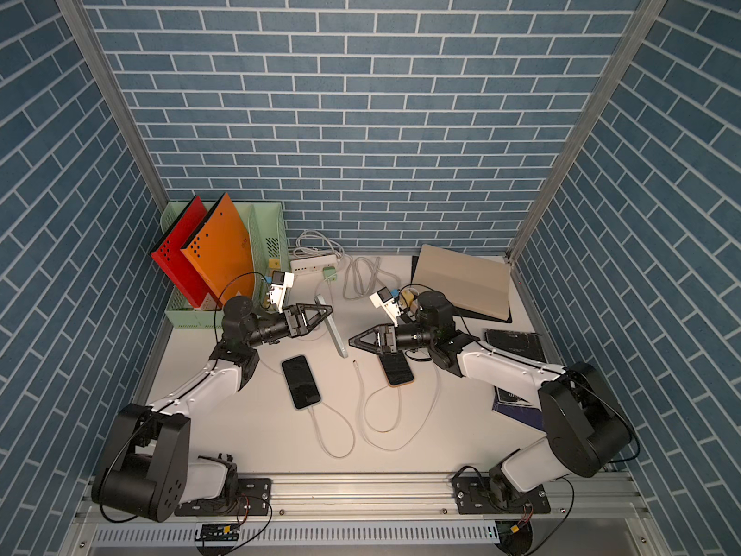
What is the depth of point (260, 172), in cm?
102.1
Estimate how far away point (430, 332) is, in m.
0.693
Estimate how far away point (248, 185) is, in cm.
105.3
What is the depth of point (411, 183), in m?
1.043
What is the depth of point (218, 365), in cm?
60.9
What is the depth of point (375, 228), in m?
1.188
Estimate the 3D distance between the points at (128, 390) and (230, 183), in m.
0.656
